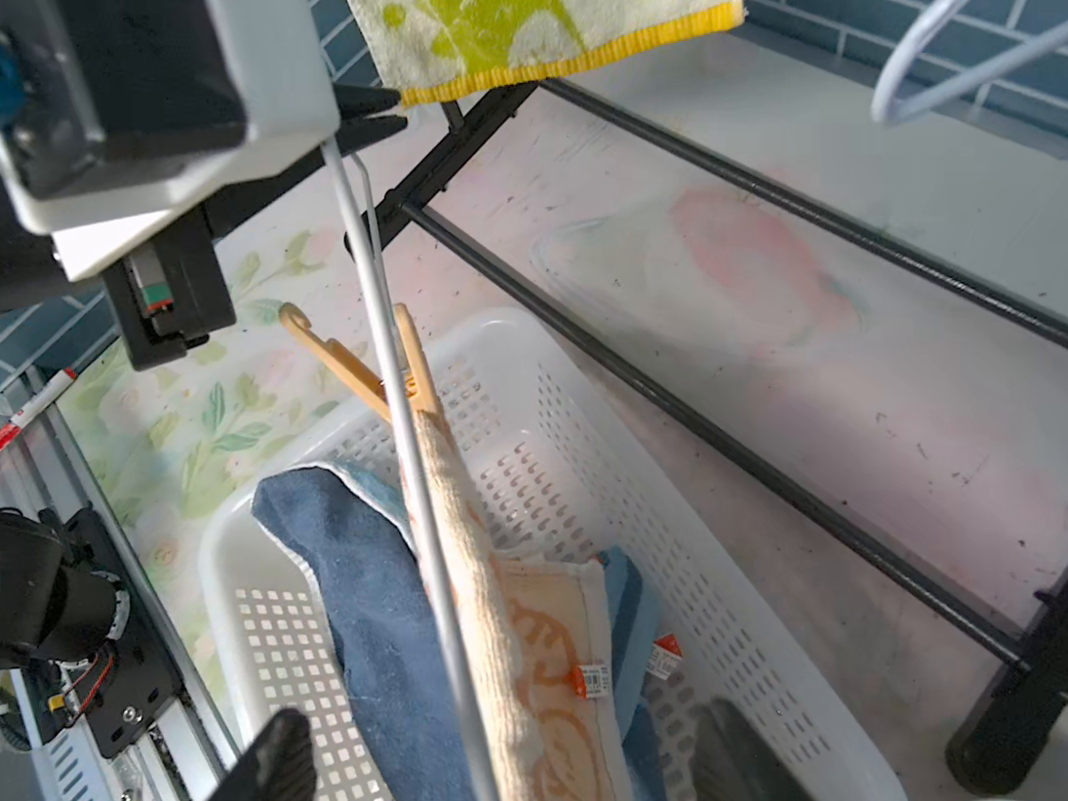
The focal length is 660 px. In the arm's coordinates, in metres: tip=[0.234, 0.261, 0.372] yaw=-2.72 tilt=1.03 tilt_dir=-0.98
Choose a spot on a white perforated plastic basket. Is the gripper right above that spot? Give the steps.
White perforated plastic basket: at (576, 494)
Spot straight below the gripper: (645, 771)
Error right in the image ≈ -0.031 m
Error up in the image ≈ 0.161 m
Image right, in the arm's axes = (cos(yaw), sin(yaw)) = (cos(-2.72), sin(-2.72)) = (-0.912, -0.409)
Image up, in the arm's axes = (-sin(yaw), cos(yaw)) = (0.409, -0.912)
Move = error right × image right + error up × image up = -0.031 × (-0.912, -0.409) + 0.161 × (0.409, -0.912) = (0.094, -0.134) m
Goal = tip + move = (0.234, 0.261) + (0.094, -0.134) = (0.328, 0.127) m
Distance to move = √(0.094² + (-0.134)²) = 0.164 m
Lined up (within 0.02 m)? 0.164 ≥ 0.02, so no
